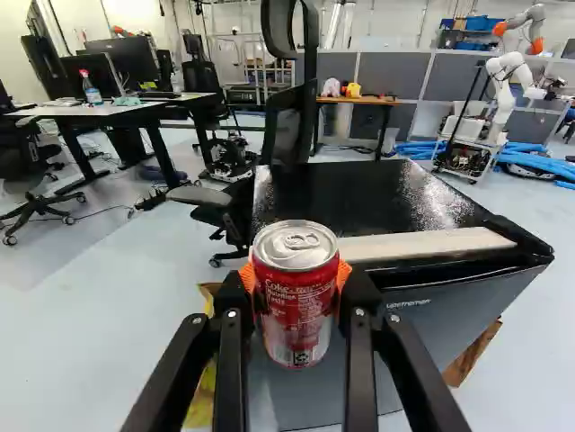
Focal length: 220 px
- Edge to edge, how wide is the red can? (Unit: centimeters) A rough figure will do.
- 5 cm
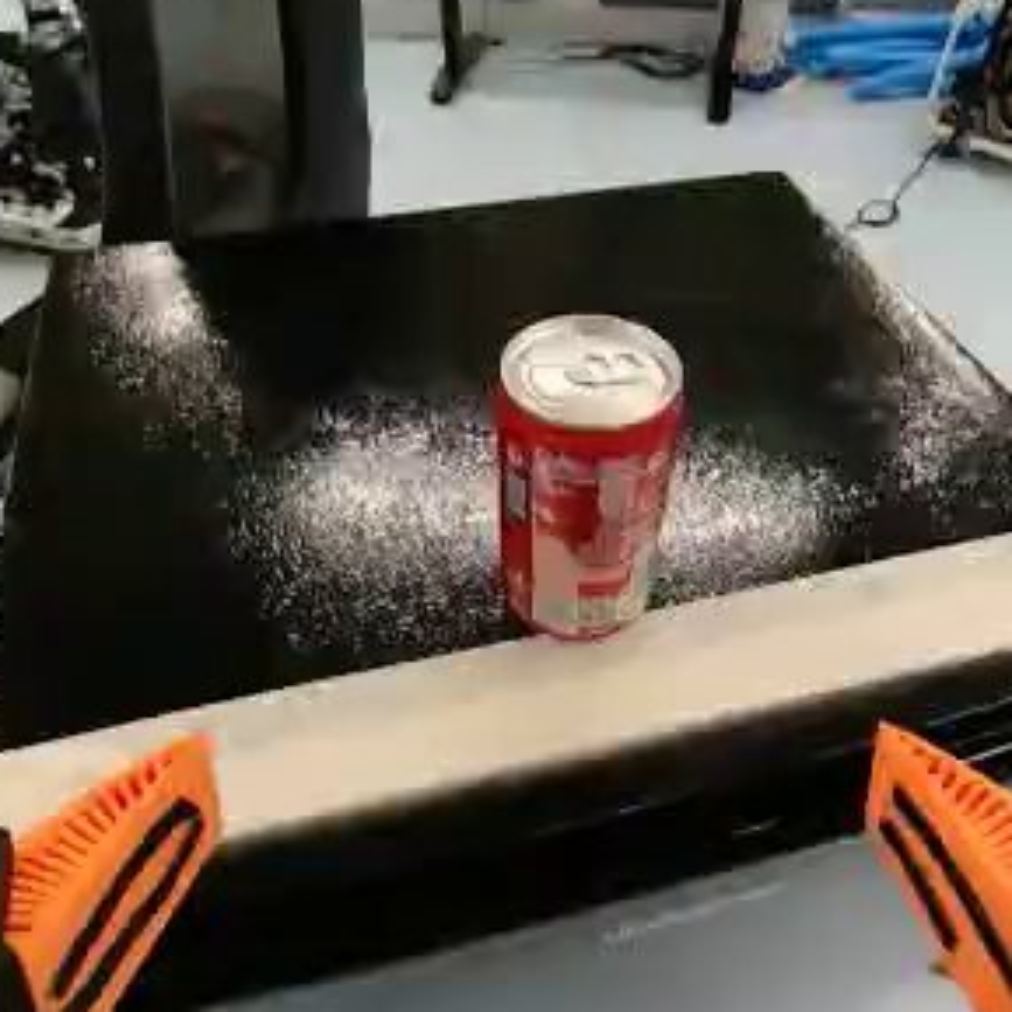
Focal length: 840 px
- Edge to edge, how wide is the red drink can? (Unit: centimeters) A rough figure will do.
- 5 cm
